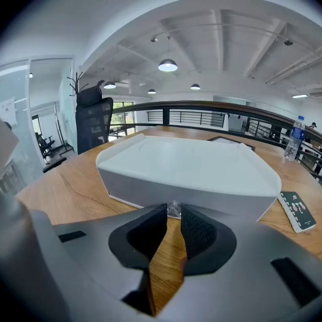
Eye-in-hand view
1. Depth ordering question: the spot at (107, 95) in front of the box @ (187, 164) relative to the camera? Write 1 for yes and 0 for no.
0
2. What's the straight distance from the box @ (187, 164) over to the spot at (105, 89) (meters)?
roughly 5.81 meters
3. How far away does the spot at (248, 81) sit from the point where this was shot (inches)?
Close to 109 inches.
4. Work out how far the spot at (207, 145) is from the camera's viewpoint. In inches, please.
I'd say 6 inches.
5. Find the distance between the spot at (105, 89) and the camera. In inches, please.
Estimated at 148 inches.
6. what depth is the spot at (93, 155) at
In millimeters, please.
Somewhere near 336 millimeters.
